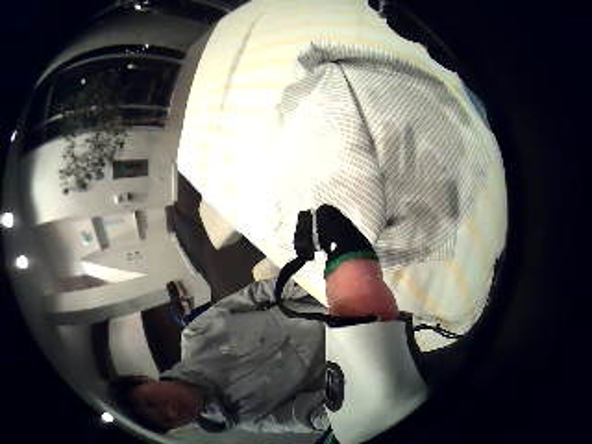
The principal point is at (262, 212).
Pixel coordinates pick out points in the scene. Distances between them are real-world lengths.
distance point 387,235 and point 202,113
Tell me briefly.
=> My estimate is 61 centimetres.
distance point 213,165 and point 197,110
Tell me briefly.
=> My estimate is 29 centimetres.
distance point 191,104 and point 198,165
Tell me briefly.
=> My estimate is 32 centimetres.
Checking: how far is point 387,235 from my camera right now? Tell me briefly.
=> Somewhere near 13 centimetres.
Range to point 219,110? Tell me briefly.
=> Somewhere near 35 centimetres.
What distance is point 213,165 from the camera at? Tell me briefly.
=> 41 centimetres, roughly.
Point 191,104 and point 202,113: which of them is farther from the lens? Tell me briefly.
=> My answer is point 191,104.
